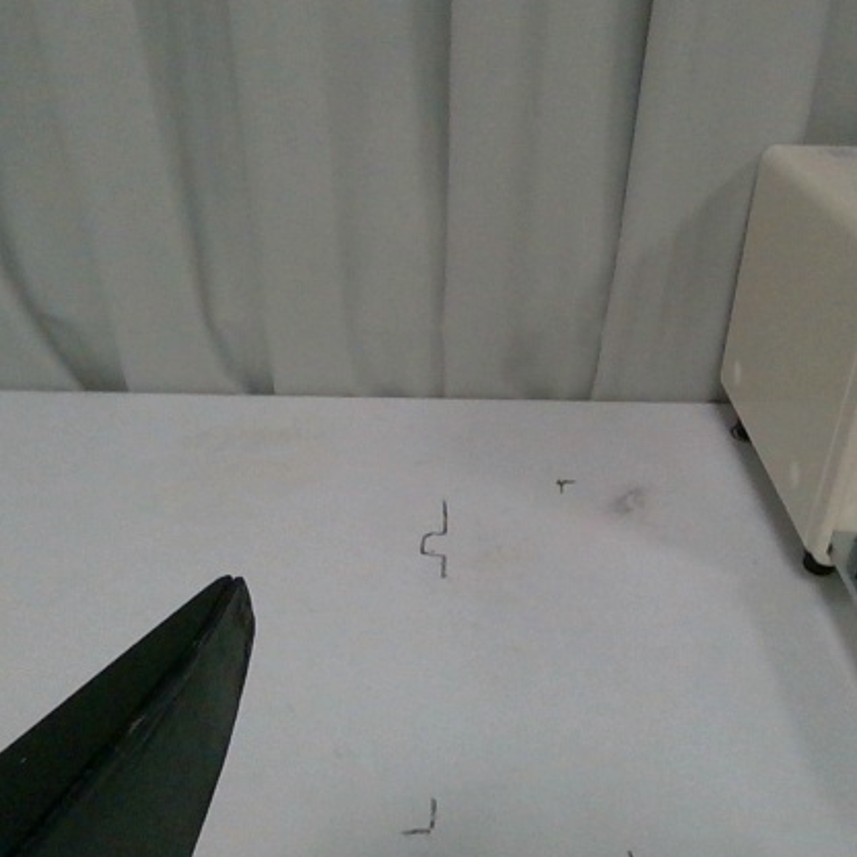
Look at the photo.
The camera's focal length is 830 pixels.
The side offset from the fingertips to the oven at <825, 316> works out to 163 millimeters to the right.
The remaining forward travel before the fingers are even with the oven at <825, 316> is 314 millimeters.
